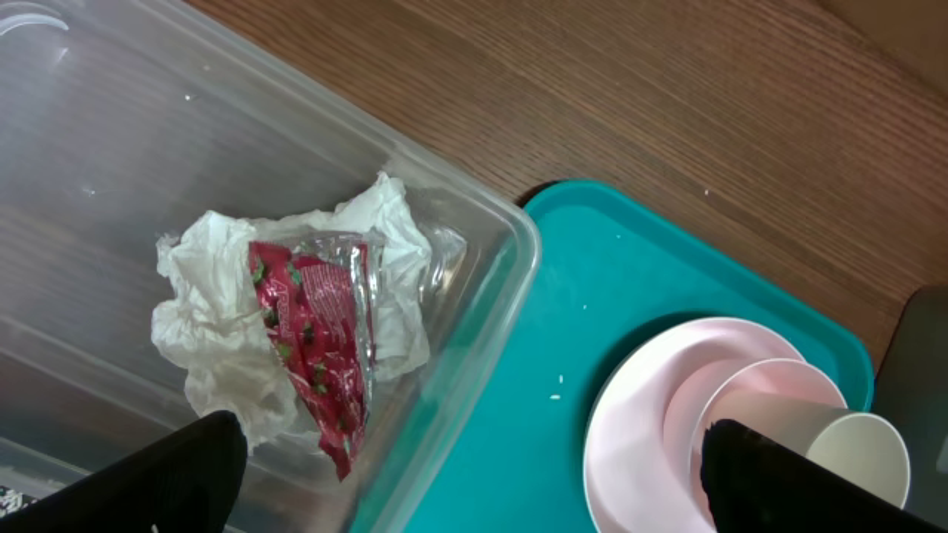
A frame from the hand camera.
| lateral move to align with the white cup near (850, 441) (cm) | right by 20.3 |
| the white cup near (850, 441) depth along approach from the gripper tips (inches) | 4.7 |
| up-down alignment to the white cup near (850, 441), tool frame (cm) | down by 12.5 |
